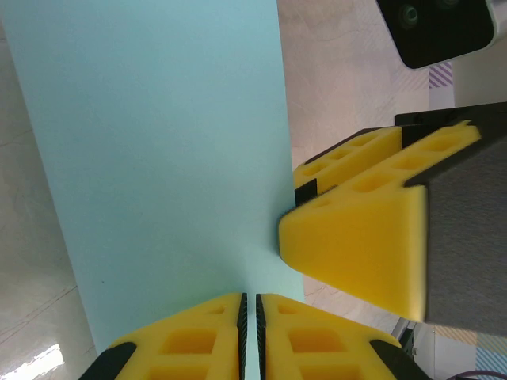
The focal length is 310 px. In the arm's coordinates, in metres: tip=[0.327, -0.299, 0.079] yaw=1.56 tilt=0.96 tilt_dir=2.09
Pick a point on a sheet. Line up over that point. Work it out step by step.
Sheet: at (158, 158)
Spot straight below the gripper: (140, 273)
Error right in the picture ≈ -0.021 m (as if seen from straight overhead; perspective puts the point's pixel right of the landing spot)
Error up in the picture ≈ 0.045 m
Picture right, in the arm's axes = (cos(yaw), sin(yaw)) = (cos(1.56), sin(1.56)) = (0.011, 1.000)
Picture up, in the arm's axes = (-sin(yaw), cos(yaw)) = (-1.000, 0.011)
Move = error right × picture right + error up × picture up = -0.021 × (0.011, 1.000) + 0.045 × (-1.000, 0.011) = (-0.045, -0.021) m
Target = tip + move = (0.327, -0.299) + (-0.045, -0.021) = (0.282, -0.320) m
Length of the move = √((-0.045)² + (-0.021)²) = 0.050 m
Lined up to begin with (within 0.02 m)? 0.050 ≥ 0.02, so no
